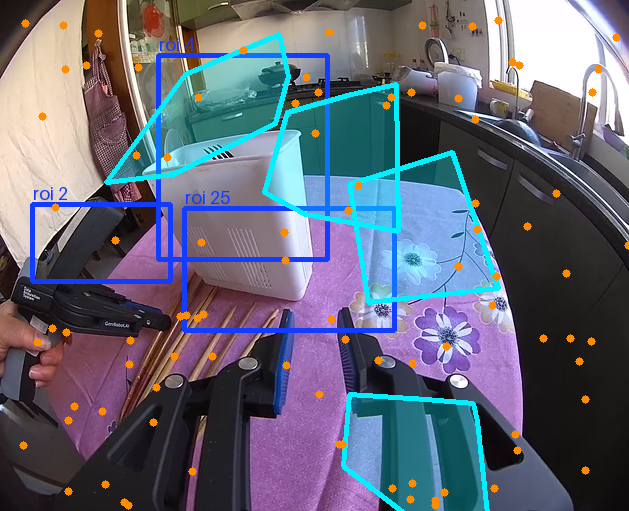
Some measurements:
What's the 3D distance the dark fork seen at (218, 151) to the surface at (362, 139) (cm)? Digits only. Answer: 167.4
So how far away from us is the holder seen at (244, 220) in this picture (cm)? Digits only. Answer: 18.1
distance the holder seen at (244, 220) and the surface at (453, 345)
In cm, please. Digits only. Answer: 21.6
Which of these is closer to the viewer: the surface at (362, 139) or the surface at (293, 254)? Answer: surface at (293, 254)
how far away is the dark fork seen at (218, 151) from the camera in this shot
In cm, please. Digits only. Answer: 20.3
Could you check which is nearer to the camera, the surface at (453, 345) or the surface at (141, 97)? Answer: surface at (453, 345)
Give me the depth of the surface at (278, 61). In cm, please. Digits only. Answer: 152.6
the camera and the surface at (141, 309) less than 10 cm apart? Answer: Nope
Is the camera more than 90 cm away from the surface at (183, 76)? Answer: Yep
